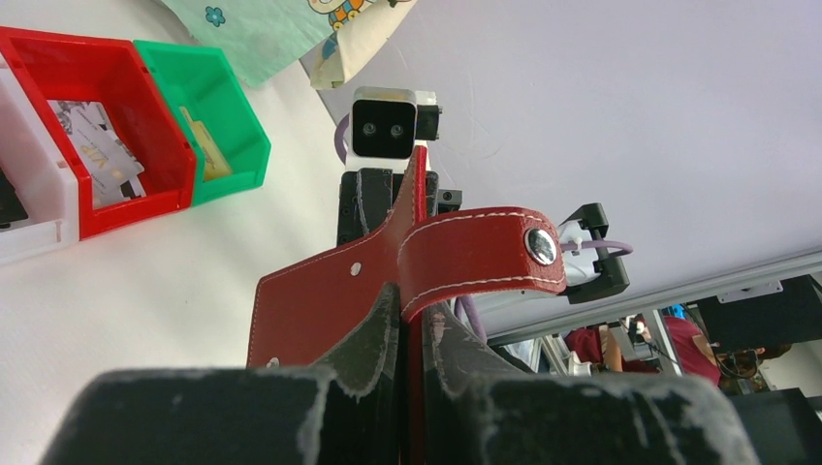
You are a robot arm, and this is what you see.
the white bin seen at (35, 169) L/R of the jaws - left
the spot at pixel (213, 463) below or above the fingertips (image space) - below
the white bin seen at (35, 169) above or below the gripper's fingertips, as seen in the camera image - above
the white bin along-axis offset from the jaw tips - 184 mm
